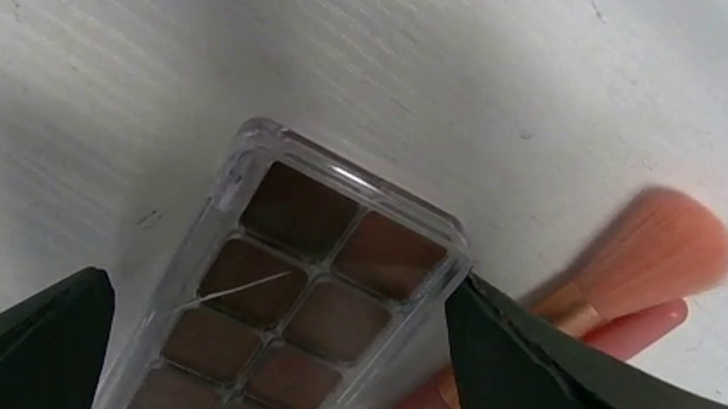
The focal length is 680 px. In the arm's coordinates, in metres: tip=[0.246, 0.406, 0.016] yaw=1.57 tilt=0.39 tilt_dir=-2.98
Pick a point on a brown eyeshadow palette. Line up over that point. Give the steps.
Brown eyeshadow palette: pixel (311, 263)
Spot straight below the gripper: (277, 288)
Gap right in the picture ≈ 0.008 m
Gap up in the picture ≈ 0.009 m
Picture right, in the arm's axes = (cos(yaw), sin(yaw)) = (cos(1.57), sin(1.57)) = (0.001, 1.000)
Picture up, in the arm's axes = (-sin(yaw), cos(yaw)) = (-1.000, 0.001)
Move = gap right · picture right + gap up · picture up = 0.008 · (0.001, 1.000) + 0.009 · (-1.000, 0.001) = (-0.009, 0.008) m
New position = tip + move = (0.246, 0.406) + (-0.009, 0.008) = (0.237, 0.414) m
Distance to move = √((-0.009)² + 0.008²) = 0.012 m
Lined up to begin with (within 0.02 m)? 0.012 < 0.02, so yes
